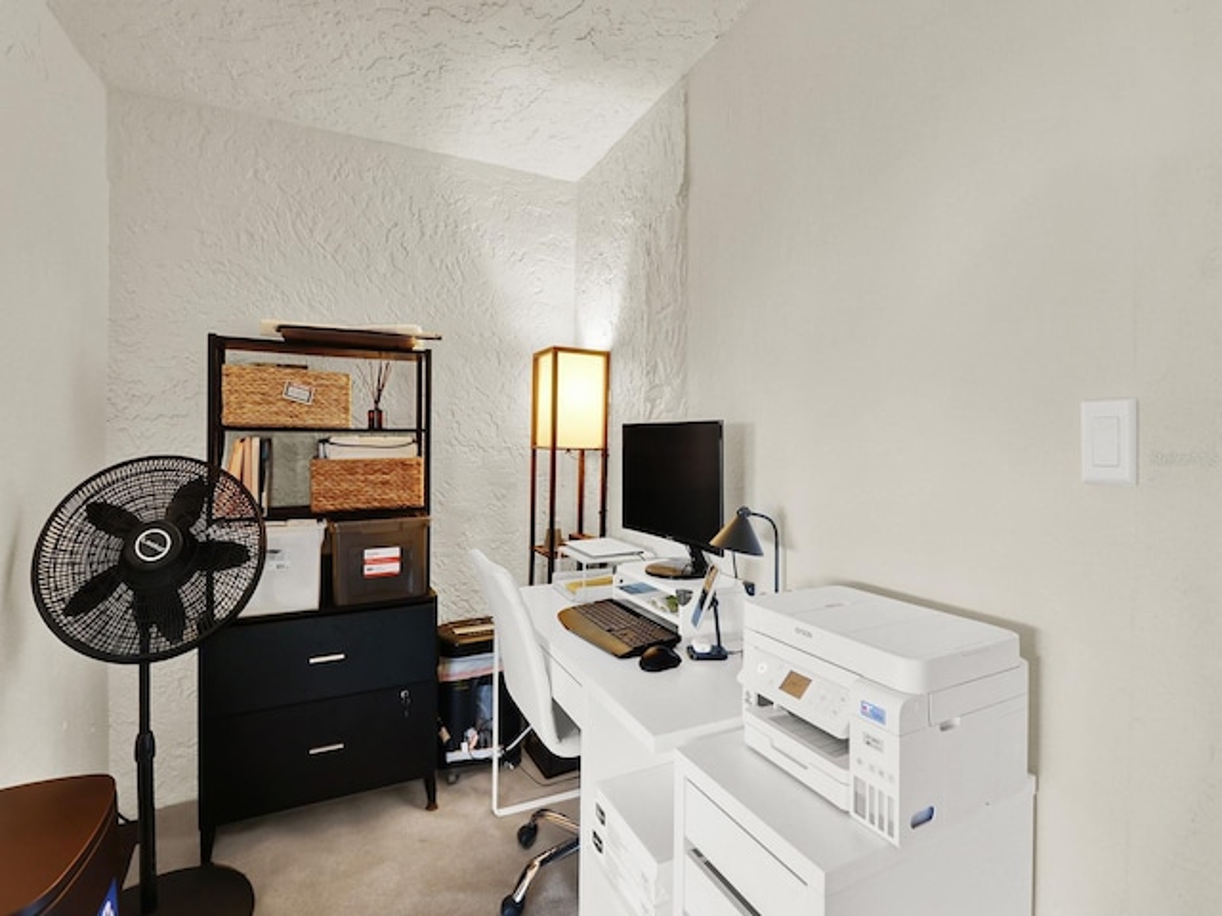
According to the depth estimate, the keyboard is 1.7 metres from the camera.
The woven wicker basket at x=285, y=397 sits 2.0 metres from the camera.
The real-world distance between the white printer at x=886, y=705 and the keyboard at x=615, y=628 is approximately 0.8 metres.
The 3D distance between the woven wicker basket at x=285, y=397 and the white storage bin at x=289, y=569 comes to 0.5 metres.
